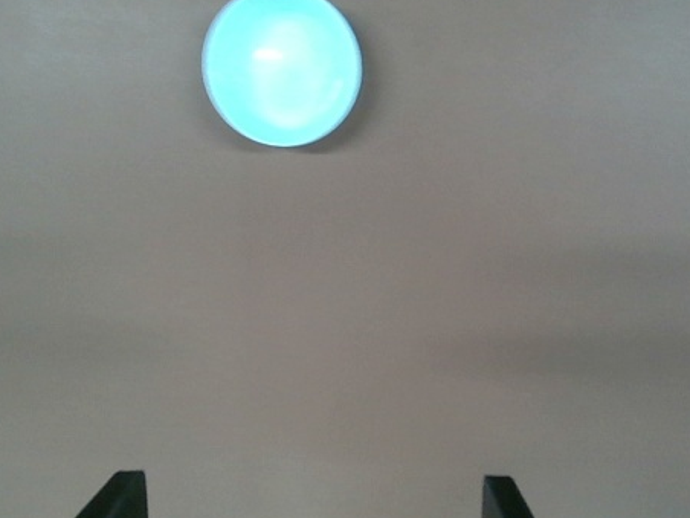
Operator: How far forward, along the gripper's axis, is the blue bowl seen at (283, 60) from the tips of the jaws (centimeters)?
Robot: Still 34.4 cm.
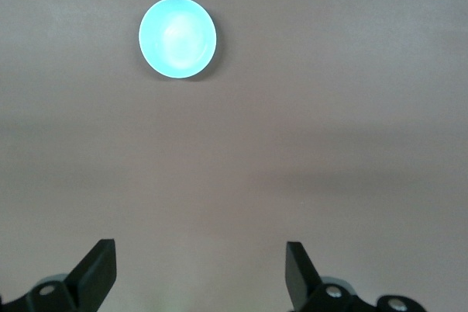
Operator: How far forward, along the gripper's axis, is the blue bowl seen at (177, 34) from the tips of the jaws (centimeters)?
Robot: Still 34.8 cm.
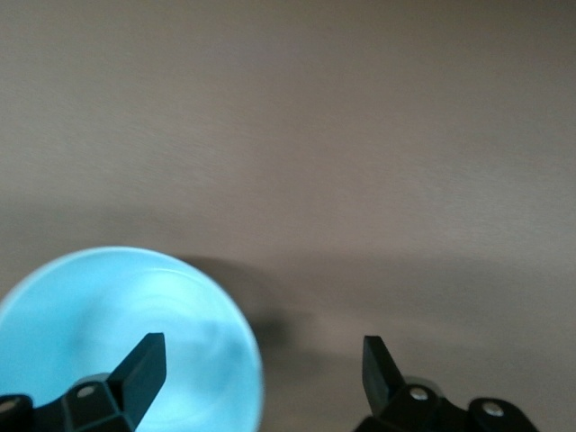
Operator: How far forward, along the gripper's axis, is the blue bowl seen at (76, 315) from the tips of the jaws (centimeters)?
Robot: Still 1.5 cm.
